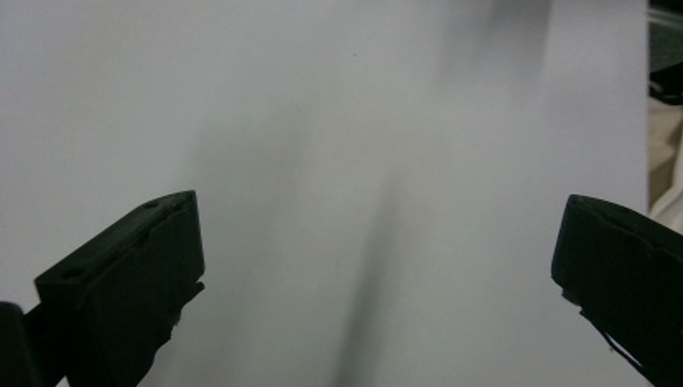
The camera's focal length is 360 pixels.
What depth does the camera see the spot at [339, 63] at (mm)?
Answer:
Approx. 235 millimetres
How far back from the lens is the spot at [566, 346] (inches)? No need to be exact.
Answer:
Approx. 7 inches
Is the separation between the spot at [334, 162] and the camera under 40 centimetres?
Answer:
Yes
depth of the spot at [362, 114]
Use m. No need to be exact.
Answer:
Approx. 0.22 metres
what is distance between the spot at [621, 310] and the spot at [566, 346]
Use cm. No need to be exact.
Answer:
Approx. 14 centimetres
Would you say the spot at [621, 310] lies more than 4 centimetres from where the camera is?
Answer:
Yes
